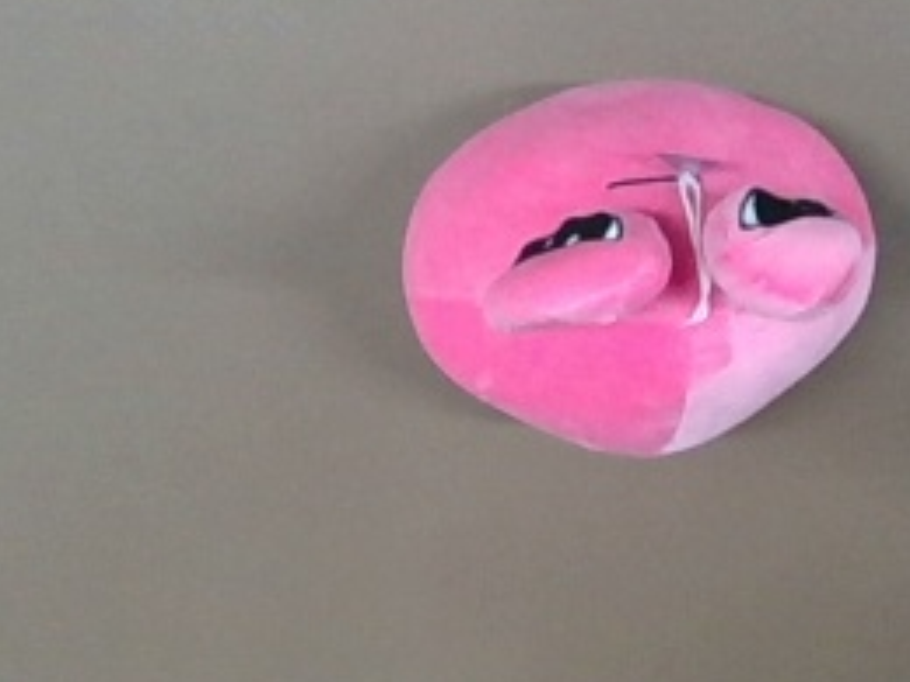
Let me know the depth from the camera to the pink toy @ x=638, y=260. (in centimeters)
about 43.6 cm
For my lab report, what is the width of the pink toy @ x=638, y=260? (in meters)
about 0.181 m
